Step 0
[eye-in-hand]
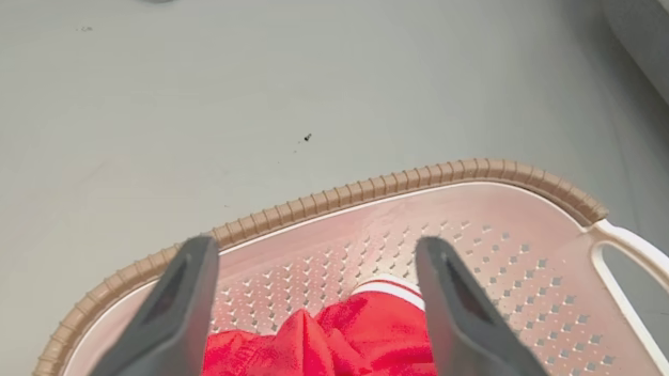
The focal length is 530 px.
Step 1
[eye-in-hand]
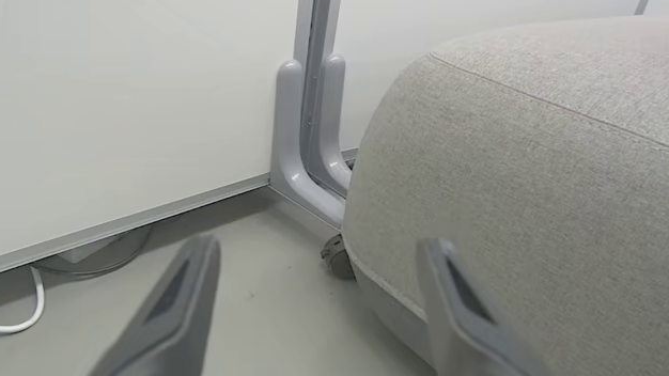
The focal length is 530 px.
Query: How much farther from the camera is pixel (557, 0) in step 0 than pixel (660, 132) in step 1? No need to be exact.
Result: 10 inches
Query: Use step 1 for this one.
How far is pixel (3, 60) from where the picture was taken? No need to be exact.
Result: around 18 inches
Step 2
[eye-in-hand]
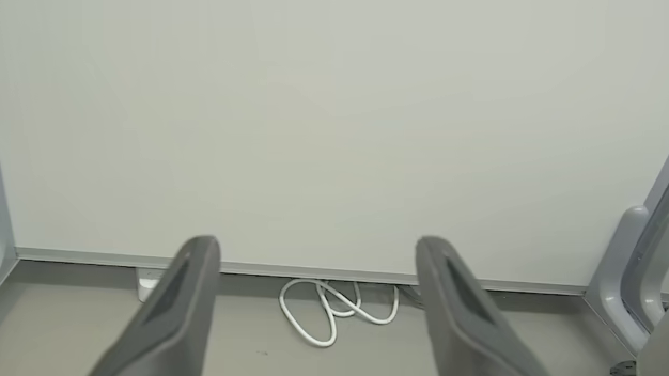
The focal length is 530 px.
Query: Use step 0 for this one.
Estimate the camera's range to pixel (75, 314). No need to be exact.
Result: around 9 inches
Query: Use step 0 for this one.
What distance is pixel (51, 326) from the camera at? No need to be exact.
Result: around 14 inches
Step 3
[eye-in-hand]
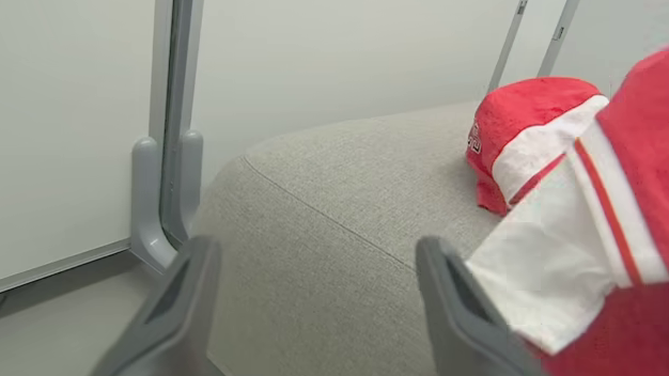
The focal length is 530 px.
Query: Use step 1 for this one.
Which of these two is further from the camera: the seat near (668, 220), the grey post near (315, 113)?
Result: the grey post
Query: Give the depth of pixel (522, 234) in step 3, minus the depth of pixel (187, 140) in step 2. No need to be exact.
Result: -19 inches
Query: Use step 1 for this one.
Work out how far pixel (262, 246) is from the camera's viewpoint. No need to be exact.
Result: around 28 inches
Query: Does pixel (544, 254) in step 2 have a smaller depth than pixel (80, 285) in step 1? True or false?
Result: false
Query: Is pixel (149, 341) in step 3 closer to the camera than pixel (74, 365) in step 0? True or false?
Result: true
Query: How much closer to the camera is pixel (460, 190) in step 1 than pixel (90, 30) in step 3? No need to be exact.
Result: 8 inches
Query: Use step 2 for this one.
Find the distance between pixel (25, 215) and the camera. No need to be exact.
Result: around 28 inches
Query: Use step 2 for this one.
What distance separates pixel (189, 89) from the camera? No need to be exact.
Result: around 26 inches
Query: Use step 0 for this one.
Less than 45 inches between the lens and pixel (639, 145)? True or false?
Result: true
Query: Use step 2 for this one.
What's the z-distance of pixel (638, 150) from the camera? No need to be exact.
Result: around 29 inches
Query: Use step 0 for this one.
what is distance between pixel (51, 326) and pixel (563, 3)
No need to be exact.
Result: around 23 inches
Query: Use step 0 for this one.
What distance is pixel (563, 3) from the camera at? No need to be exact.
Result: around 23 inches
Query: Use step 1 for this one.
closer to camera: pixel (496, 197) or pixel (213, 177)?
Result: pixel (496, 197)
